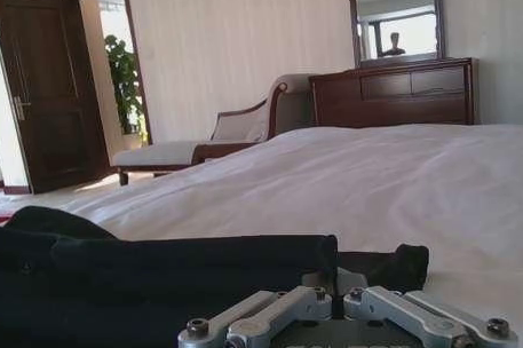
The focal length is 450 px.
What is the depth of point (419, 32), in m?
3.382
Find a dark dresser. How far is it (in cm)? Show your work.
Location: (430, 92)
Edges: (314, 96), (474, 91)
Size in the image = √((474 − 314)² + (96 − 91)²) = 160 px
Actual size ≈ 113.0 cm
Depth = focal length × actual size ÷ size in the image = 450 × 113.0 ÷ 160 = 317.8 cm
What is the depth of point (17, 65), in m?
4.452
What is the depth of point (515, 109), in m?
3.247
